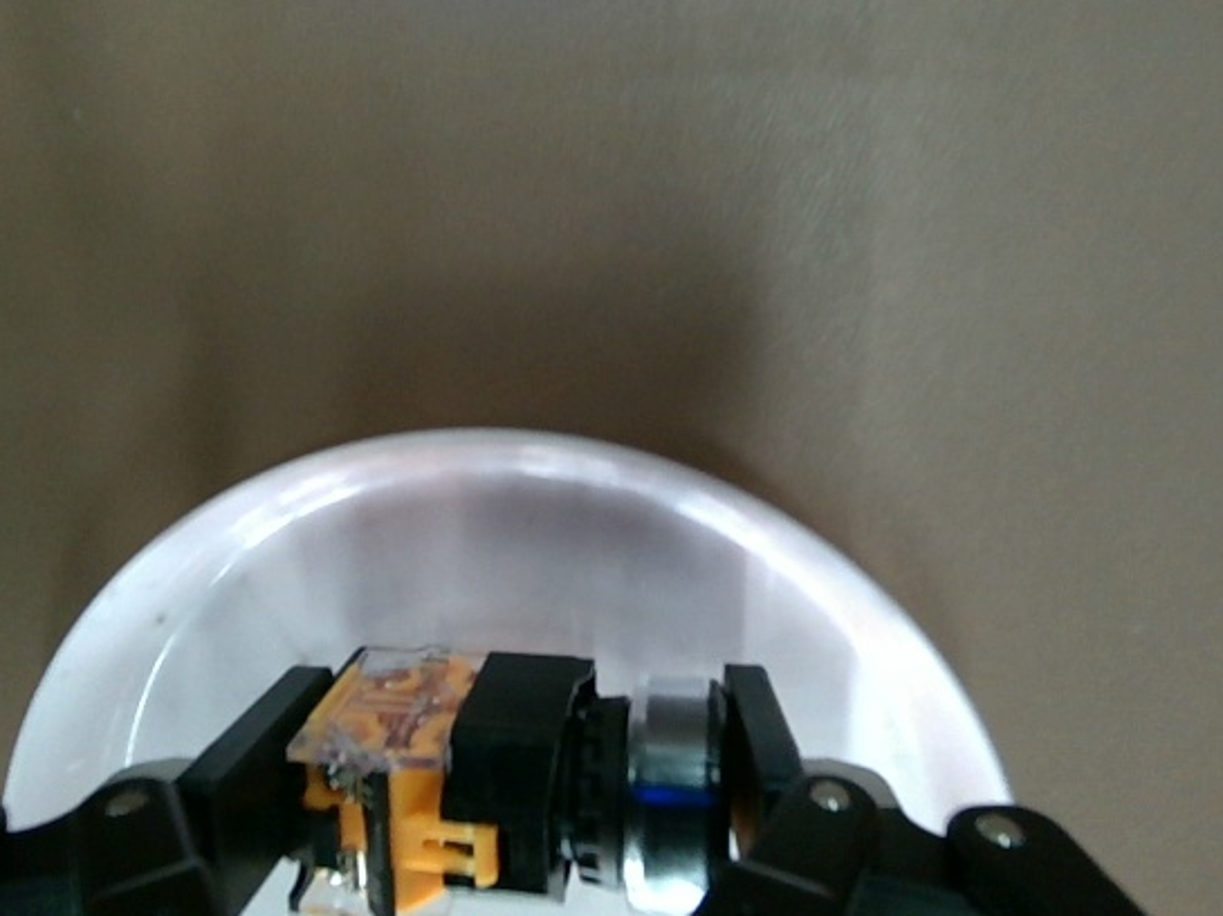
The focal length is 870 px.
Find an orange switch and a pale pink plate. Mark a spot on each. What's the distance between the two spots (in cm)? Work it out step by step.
Orange switch: pixel (456, 771), depth ≈ 12.2 cm
Pale pink plate: pixel (517, 517), depth ≈ 15.5 cm
Difference across the image ≈ 3.1 cm
Depth difference = 15.5 - 12.2 = 3.3 cm
Straight-line distance = sqrt(difference across the image^2 + depth difference^2) = sqrt(3.1^2 + 3.3^2) = 4.5 cm
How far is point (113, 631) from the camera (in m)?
0.156
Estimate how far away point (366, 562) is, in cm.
15.8
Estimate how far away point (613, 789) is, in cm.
12.3
